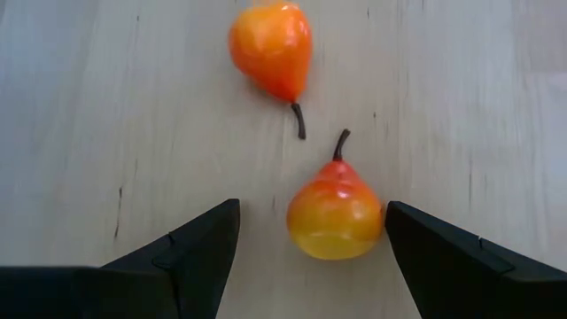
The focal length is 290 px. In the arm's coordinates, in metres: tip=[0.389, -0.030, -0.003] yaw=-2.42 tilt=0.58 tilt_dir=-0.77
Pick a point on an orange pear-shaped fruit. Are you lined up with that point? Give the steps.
Orange pear-shaped fruit: pixel (335, 218)
Spot straight below the gripper: (312, 212)
Gap right in the picture ~ 0.005 m
Gap up in the picture ~ -0.003 m
Picture right, in the arm's axes = (cos(yaw), sin(yaw)) = (cos(-2.42), sin(-2.42)) = (-0.751, -0.661)
Picture up, in the arm's axes = (-sin(yaw), cos(yaw)) = (0.661, -0.751)
Move = gap right * picture right + gap up * picture up = 0.005 * (-0.751, -0.661) + (-0.003) * (0.661, -0.751) = (-0.006, -0.001) m
Goal = tip + move = (0.389, -0.030) + (-0.006, -0.001) = (0.383, -0.031) m
Length of the move = sqrt((-0.006)**2 + (-0.001)**2) = 0.006 m
Lined up (within 0.02 m)? 0.006 < 0.02, so yes
